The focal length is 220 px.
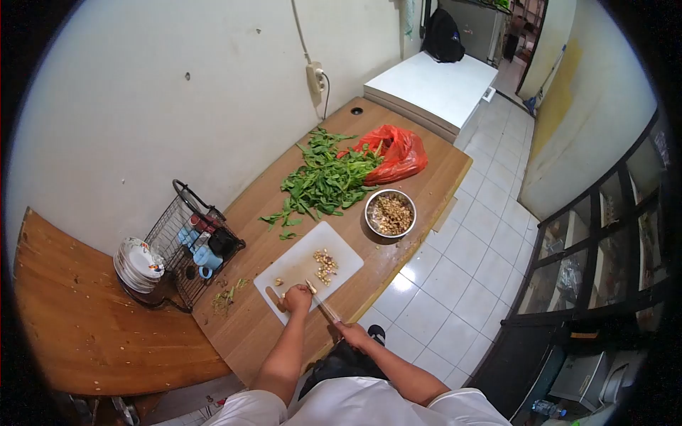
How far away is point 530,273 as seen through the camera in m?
1.163

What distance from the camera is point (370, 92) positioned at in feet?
3.517

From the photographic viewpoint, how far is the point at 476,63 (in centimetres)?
109.9

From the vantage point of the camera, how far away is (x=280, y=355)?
0.415 m

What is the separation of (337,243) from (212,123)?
0.667 metres

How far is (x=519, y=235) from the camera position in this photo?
135.5 cm

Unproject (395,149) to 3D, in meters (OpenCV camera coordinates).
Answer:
(0.211, -0.265, 0.794)

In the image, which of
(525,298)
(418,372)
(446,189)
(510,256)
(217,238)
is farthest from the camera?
(510,256)

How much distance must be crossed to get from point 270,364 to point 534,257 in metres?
1.882

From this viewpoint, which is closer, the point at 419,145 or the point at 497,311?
the point at 419,145

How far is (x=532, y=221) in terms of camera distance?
1372 millimetres

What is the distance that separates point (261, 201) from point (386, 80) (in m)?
0.944

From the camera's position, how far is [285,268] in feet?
2.539

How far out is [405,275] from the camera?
1412 millimetres

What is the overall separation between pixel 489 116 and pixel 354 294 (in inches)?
96.70

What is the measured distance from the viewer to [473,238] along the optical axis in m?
1.433

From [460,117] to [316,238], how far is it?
910 mm

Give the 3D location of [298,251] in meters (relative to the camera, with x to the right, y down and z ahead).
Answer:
(-0.157, 0.121, 0.794)

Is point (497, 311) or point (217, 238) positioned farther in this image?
point (497, 311)

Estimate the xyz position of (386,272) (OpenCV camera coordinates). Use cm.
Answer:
(16.1, 19.1, 74.0)

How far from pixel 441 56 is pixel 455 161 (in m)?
0.892

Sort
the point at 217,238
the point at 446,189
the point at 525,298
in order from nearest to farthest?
1. the point at 217,238
2. the point at 446,189
3. the point at 525,298

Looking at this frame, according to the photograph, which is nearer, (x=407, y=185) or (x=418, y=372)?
(x=418, y=372)
